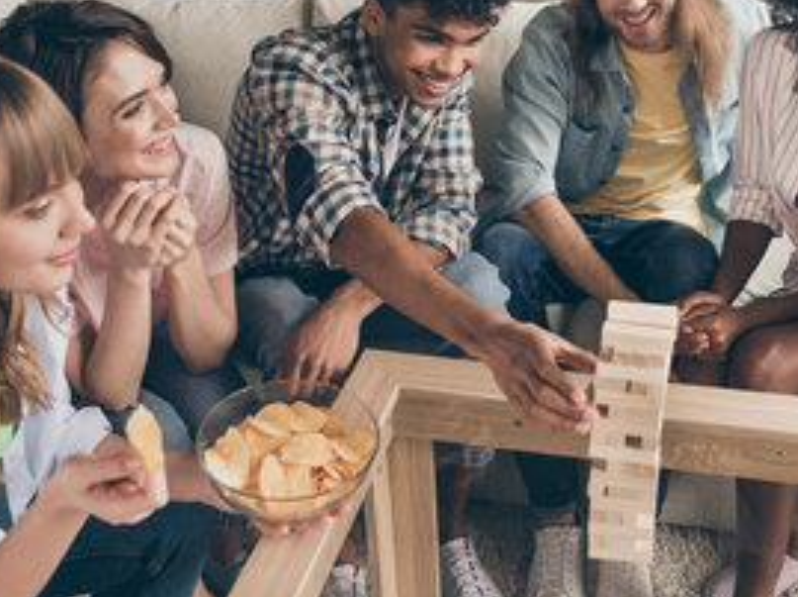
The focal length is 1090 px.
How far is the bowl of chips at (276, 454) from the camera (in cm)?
102.0
